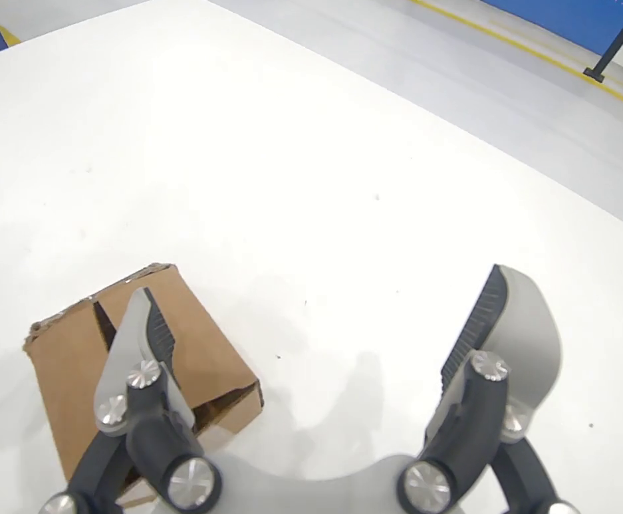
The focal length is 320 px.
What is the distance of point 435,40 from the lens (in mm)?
2256

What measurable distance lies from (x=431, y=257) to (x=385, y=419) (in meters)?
0.149

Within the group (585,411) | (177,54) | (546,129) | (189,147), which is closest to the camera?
(585,411)

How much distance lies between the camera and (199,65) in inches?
16.62

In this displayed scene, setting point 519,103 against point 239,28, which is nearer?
point 239,28

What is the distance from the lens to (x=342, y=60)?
6.358 ft

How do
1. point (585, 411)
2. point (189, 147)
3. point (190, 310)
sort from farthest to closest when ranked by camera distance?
point (189, 147) > point (585, 411) > point (190, 310)

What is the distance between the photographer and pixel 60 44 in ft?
1.360

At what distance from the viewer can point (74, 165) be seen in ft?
0.975

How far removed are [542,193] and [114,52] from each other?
0.567 meters

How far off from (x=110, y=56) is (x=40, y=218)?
0.278m

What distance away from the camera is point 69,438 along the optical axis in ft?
0.381

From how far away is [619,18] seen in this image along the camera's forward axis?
1.966 m

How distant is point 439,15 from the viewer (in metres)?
2.538

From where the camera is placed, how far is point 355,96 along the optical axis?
0.426m

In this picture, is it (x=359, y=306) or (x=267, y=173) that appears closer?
(x=359, y=306)

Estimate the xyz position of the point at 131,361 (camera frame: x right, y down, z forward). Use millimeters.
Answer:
(-49, 29, 84)

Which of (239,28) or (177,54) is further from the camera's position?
(239,28)

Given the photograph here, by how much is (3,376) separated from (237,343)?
6.17 inches

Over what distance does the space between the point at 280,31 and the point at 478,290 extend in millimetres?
2355

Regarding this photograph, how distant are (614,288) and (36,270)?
0.512 meters

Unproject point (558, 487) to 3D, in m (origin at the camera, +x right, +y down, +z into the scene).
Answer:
(0.165, 0.153, 0.199)

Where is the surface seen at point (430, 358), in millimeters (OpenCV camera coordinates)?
(91, 76, 239)
